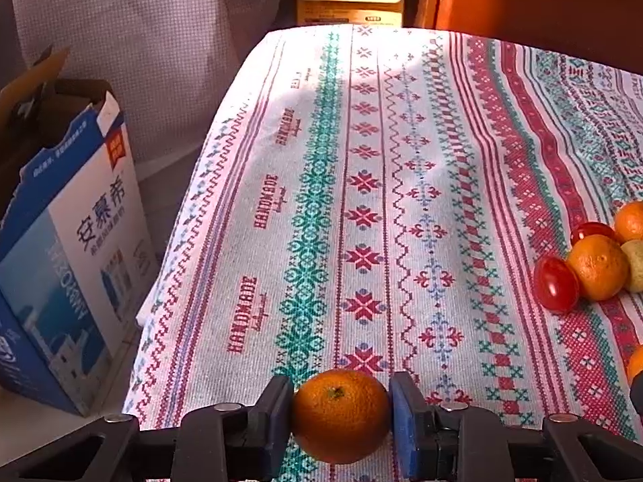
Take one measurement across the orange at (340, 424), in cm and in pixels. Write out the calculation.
Actual span: about 2.6 cm
Edges: (338, 464), (343, 370)
Apparent span = sqrt((343 - 338)^2 + (464 - 370)^2) = 94 px
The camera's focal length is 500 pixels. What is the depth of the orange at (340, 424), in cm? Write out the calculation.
Distance = focal length * actual span / apparent span = 500 * 2.6 / 94 = 13.8 cm
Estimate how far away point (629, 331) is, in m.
0.208
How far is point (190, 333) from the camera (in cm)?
18.7
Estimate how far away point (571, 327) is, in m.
0.208
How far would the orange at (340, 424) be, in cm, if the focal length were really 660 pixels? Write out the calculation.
Distance = focal length * actual span / apparent span = 660 * 2.6 / 94 = 18.3 cm
